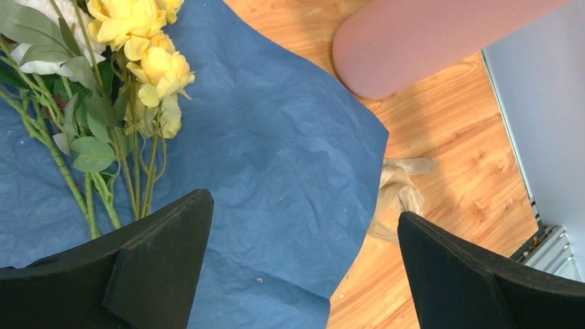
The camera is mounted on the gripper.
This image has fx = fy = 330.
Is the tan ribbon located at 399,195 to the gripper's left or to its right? My answer: right.
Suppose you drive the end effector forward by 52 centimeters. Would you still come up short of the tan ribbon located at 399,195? no
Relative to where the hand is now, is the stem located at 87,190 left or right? Left, that's it.
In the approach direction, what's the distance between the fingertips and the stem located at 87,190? Still 3.9 inches.
